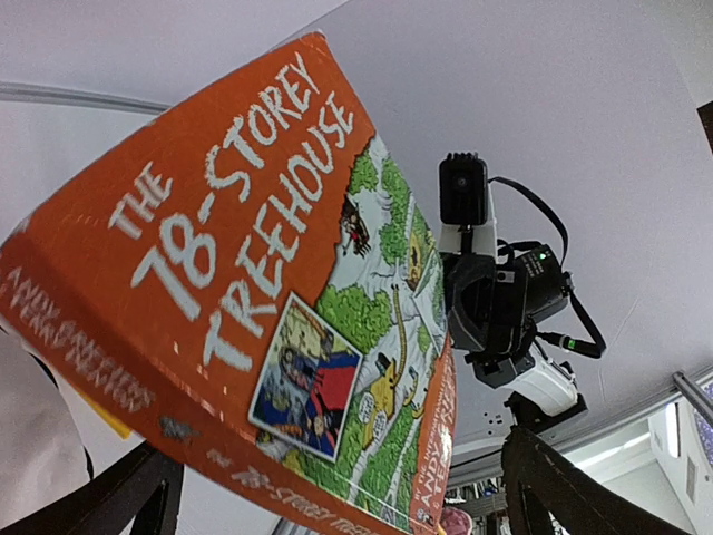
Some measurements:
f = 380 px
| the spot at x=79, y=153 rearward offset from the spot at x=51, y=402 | 24.1 cm |
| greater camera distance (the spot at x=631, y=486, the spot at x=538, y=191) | The spot at x=631, y=486 |
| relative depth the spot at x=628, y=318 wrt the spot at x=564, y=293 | 30.8 cm |
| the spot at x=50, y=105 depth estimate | 39.5 cm |
